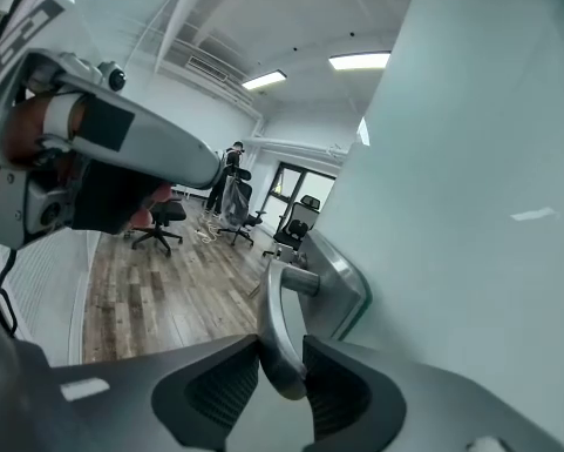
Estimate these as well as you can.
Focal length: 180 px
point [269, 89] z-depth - 3.4 m.
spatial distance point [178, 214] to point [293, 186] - 2.6 m.
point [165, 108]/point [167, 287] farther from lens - Point [165, 108].
